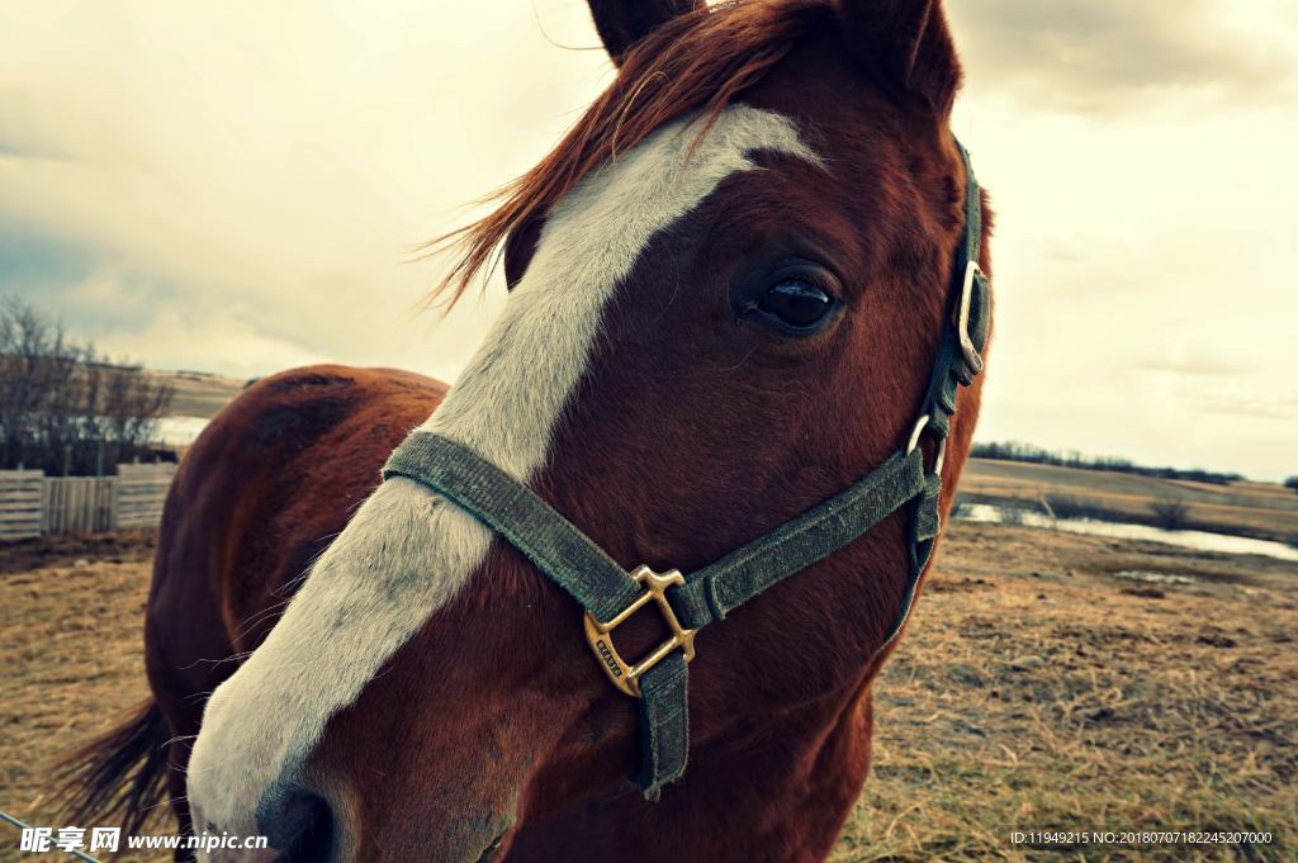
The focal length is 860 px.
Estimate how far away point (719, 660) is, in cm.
44.8
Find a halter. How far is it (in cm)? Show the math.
Pixel: (742, 562)
Edges: (576, 598), (980, 370)
Apparent span = sqrt((980 - 576)^2 + (598 - 370)^2) = 464 px
Physical span ≈ 23.1 cm
Distance = focal length * physical span / apparent span = 860 * 23.1 / 464 = 42.8 cm
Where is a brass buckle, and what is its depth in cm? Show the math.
Pixel: (658, 653)
Edges: (610, 681), (677, 570)
Apparent span = sqrt((677 - 610)^2 + (681 - 570)^2) = 130 px
Physical span ≈ 6.2 cm
Distance = focal length * physical span / apparent span = 860 * 6.2 / 130 = 41.0 cm
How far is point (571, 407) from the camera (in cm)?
41.6
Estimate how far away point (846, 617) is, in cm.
46.9
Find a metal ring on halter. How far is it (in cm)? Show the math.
Pixel: (965, 318)
Edges: (969, 262), (971, 375)
Apparent span = sqrt((971 - 969)^2 + (375 - 262)^2) = 113 px
Physical span ≈ 6.4 cm
Distance = focal length * physical span / apparent span = 860 * 6.4 / 113 = 48.7 cm
